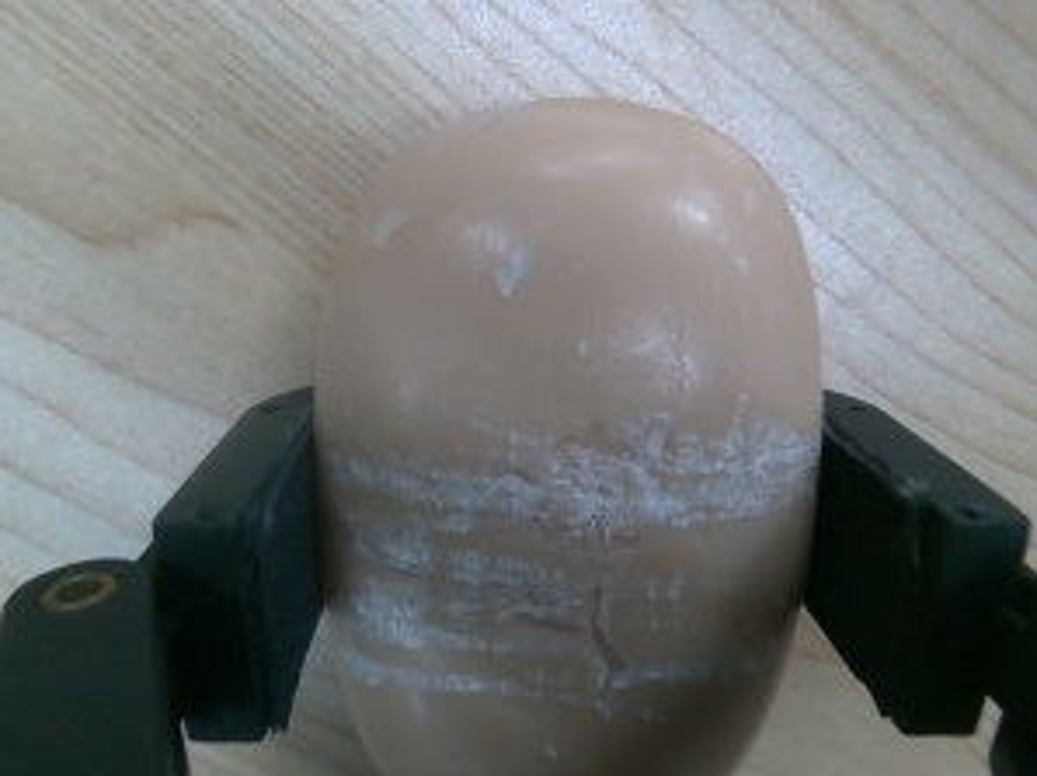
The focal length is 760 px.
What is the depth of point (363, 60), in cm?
9.2
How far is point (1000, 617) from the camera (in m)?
0.07
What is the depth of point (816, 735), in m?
0.12
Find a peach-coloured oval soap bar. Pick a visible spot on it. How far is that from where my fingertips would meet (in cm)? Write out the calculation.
Where the fingertips would meet: at (573, 461), depth ≈ 11.2 cm
Peach-coloured oval soap bar: at (568, 401), depth ≈ 6.7 cm
Ahead = object depth - fingertip depth = 6.7 - 11.2 = -4.5 cm
Right of the fingertips ≈ -0.4 cm
Down from the fingertips ≈ -0.8 cm
Straight-line distance = √(ahead² + right² + down²) = √((-4.5)² + (-0.4)² + (-0.8)²) = 4.6 cm
